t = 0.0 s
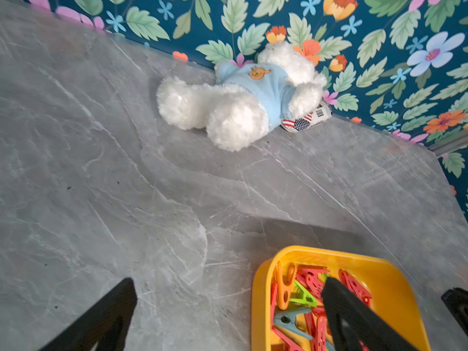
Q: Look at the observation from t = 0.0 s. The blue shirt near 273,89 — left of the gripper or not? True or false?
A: false
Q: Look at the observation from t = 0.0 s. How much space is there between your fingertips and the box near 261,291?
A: about 16.2 centimeters
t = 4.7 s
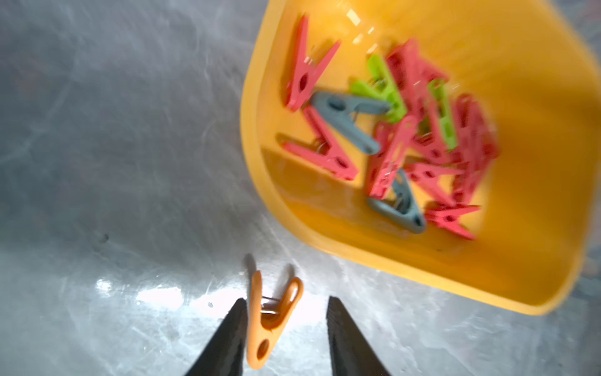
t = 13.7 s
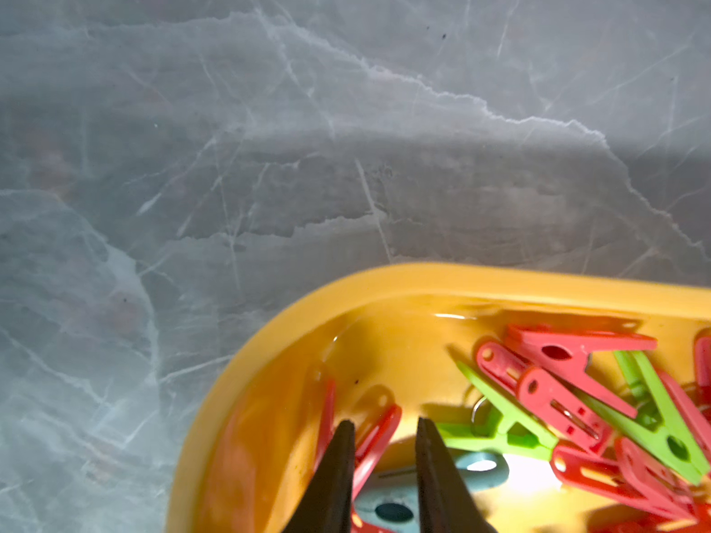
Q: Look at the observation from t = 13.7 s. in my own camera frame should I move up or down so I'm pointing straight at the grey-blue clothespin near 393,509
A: down
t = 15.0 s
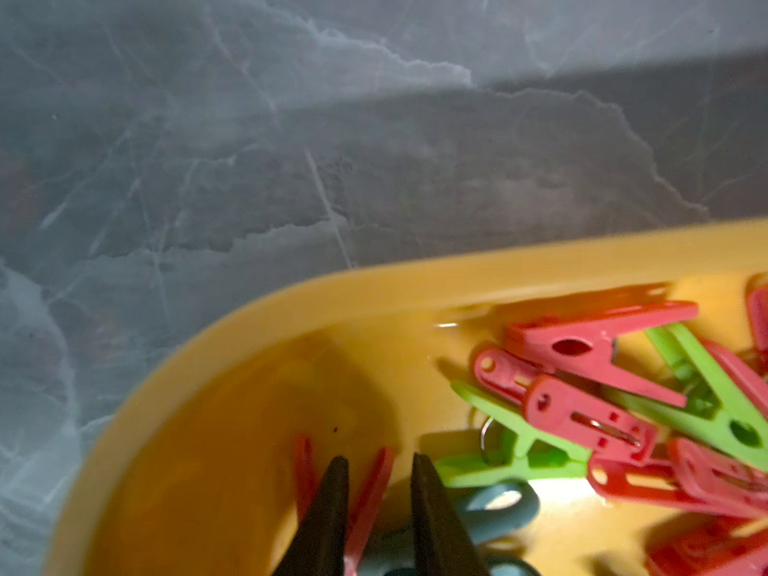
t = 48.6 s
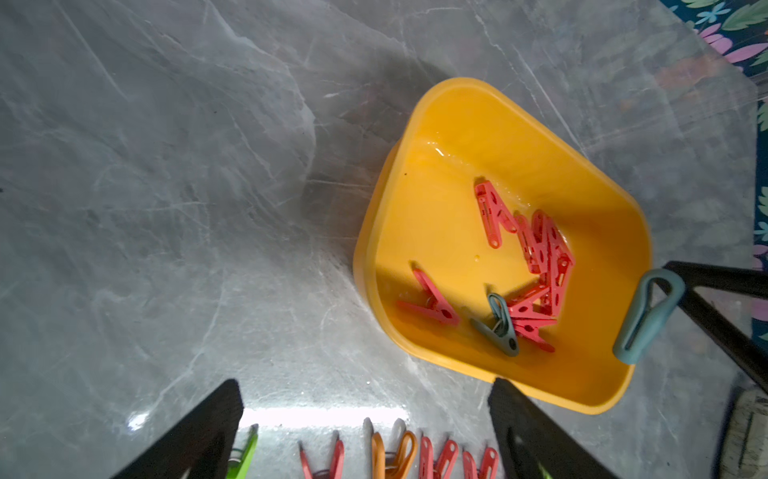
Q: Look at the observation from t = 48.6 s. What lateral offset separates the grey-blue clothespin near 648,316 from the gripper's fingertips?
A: right 15.2 centimeters
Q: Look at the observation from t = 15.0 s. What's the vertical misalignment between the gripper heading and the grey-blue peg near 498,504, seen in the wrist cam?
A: down 1.4 centimeters
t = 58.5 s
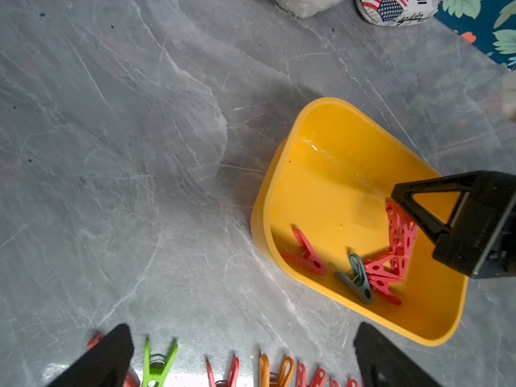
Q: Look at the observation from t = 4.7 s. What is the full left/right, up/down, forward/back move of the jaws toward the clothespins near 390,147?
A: right 7.0 centimeters, up 4.6 centimeters, forward 8.2 centimeters
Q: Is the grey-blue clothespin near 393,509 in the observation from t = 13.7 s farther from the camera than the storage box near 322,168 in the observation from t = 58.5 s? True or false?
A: false
